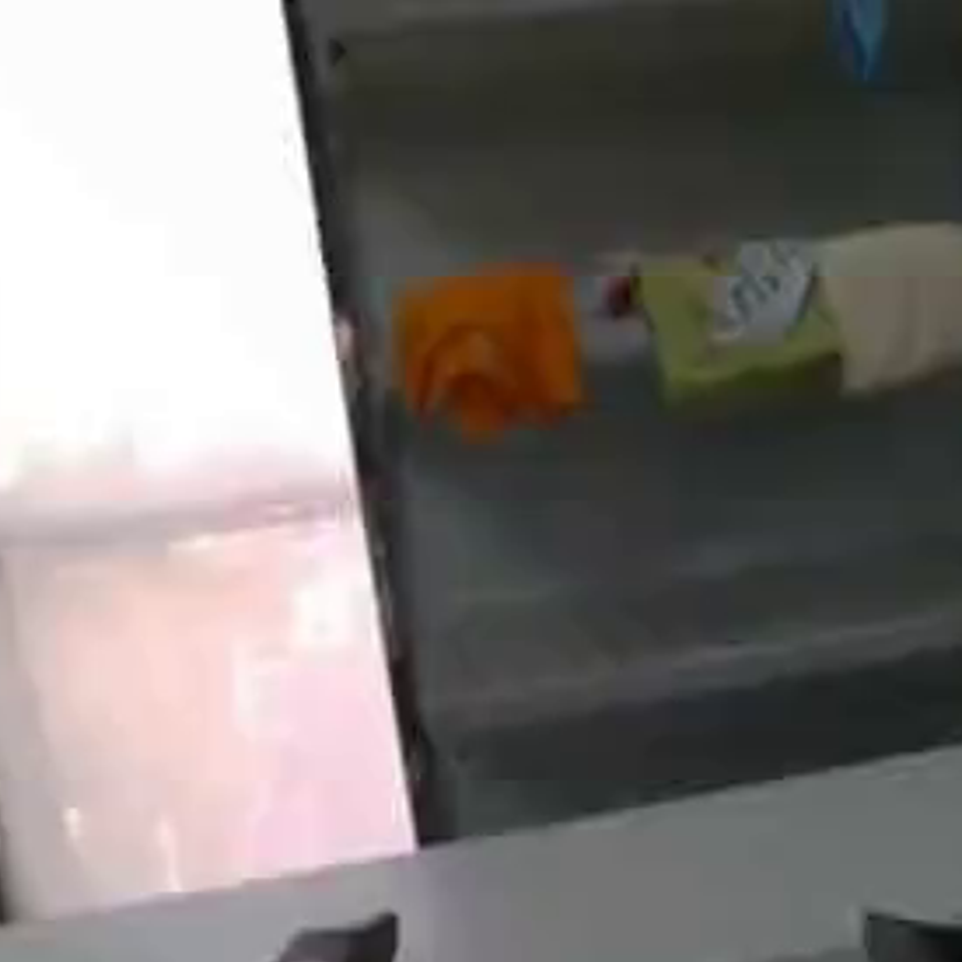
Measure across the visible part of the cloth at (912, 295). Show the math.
True size ~ 15.8 cm
Edges: (896, 226), (931, 372)
Apparent size = sqrt((931 - 896)**2 + (372 - 226)**2) = 150 px
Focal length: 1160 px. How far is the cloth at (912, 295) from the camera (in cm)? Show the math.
Depth = focal length * true size / apparent size = 1160 * 15.8 / 150 = 122.2 cm
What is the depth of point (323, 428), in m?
1.700
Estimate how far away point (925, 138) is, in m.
1.589
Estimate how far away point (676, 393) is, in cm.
119.6
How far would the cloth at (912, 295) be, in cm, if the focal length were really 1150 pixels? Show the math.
Depth = focal length * true size / apparent size = 1150 * 15.8 / 150 = 121.1 cm
